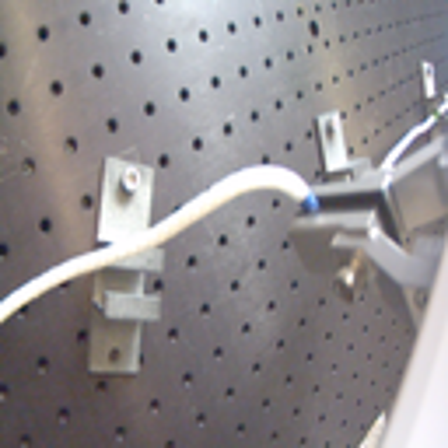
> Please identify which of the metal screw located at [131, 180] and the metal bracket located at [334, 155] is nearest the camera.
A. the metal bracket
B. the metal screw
B
